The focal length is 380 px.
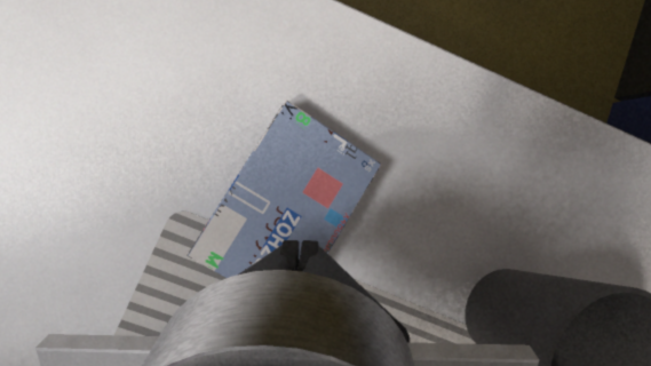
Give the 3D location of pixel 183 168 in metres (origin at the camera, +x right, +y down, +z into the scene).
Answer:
(-0.088, -0.009, 0.233)

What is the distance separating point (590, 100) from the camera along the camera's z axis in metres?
1.379

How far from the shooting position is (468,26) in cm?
125.6

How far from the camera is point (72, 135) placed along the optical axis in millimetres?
218

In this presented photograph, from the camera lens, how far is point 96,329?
0.226 meters

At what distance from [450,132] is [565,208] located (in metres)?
0.115

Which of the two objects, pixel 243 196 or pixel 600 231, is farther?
pixel 600 231

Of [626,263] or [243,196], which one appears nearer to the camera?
[243,196]

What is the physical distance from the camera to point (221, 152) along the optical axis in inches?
9.37

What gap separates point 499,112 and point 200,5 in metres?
0.218

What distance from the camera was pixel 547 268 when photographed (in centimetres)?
29.8

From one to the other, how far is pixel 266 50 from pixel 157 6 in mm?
68

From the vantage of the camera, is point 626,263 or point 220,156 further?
point 626,263

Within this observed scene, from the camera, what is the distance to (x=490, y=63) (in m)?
1.280

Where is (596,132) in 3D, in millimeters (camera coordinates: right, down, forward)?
(212, -40, 303)

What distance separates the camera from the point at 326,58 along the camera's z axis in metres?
0.251

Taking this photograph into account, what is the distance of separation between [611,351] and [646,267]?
119mm

